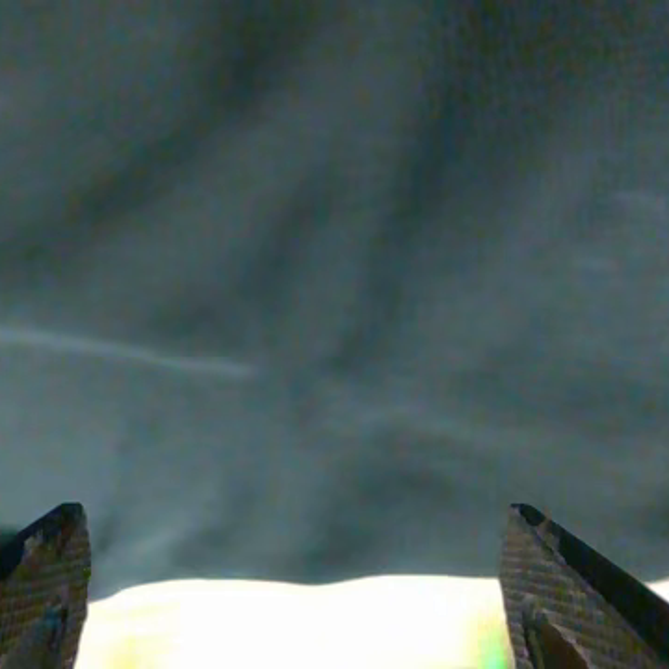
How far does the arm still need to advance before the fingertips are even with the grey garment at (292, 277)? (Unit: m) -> 0.070
